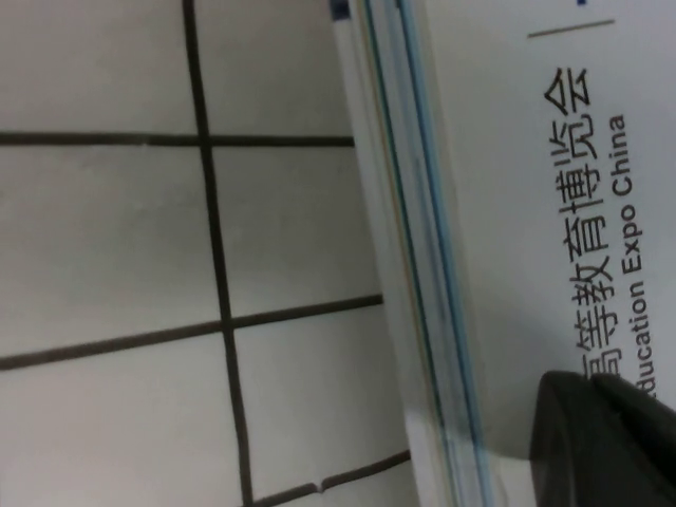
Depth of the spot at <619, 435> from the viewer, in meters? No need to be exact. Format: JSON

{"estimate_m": 0.09}

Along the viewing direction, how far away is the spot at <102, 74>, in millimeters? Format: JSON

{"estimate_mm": 144}

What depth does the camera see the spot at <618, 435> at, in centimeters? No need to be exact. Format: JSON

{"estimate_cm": 9}

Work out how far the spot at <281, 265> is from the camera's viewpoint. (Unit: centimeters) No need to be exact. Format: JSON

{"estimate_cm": 16}

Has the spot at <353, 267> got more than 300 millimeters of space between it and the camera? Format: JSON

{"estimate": false}

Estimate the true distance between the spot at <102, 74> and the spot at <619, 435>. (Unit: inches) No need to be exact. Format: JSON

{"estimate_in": 5}

